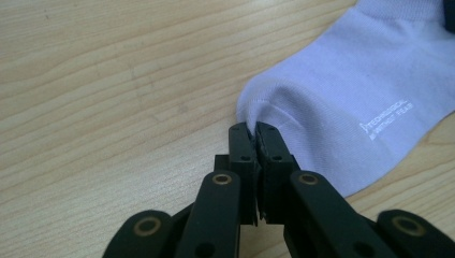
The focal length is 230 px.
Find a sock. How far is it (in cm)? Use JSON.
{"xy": [353, 99], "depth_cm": 12.6}
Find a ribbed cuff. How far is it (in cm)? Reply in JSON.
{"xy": [401, 12], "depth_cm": 14.7}
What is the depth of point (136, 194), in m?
0.11
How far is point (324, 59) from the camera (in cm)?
14.2
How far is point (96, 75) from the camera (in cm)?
13.5
